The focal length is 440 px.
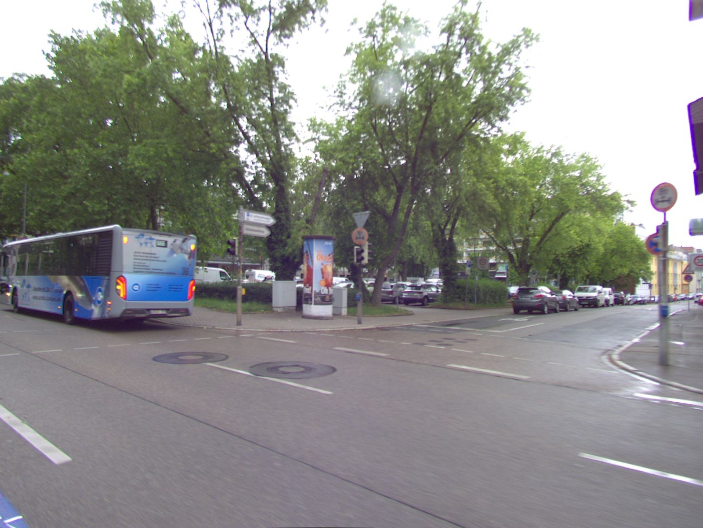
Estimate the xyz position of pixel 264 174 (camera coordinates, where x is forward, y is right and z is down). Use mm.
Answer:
(19985, -4044, -4019)

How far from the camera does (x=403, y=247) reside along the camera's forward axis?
23.1m

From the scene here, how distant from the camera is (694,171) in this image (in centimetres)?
3171

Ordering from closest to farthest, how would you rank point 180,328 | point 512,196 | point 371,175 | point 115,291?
1. point 115,291
2. point 180,328
3. point 371,175
4. point 512,196

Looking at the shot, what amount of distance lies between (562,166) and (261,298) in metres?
26.8

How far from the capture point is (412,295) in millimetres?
31600

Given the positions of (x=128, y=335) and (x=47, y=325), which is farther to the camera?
(x=47, y=325)

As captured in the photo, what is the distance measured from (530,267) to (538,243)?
3.08m

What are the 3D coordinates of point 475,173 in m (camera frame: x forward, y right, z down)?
(27.71, 7.64, -5.44)

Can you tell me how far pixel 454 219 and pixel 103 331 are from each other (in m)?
24.5

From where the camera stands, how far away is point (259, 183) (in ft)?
65.7

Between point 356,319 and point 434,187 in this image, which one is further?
point 434,187

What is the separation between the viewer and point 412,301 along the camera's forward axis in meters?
31.6

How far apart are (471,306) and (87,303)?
75.9 ft

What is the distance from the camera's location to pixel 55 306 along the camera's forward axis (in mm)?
13981

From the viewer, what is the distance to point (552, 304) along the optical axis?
25812mm

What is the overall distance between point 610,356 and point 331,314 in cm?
985

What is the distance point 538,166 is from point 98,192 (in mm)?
32138

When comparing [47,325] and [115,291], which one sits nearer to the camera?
[115,291]

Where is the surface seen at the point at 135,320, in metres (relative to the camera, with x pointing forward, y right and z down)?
(12.11, -6.14, 1.55)

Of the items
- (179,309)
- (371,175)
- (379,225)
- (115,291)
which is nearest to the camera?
(115,291)

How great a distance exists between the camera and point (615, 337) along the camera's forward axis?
14976 mm

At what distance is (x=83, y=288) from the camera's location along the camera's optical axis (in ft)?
41.5
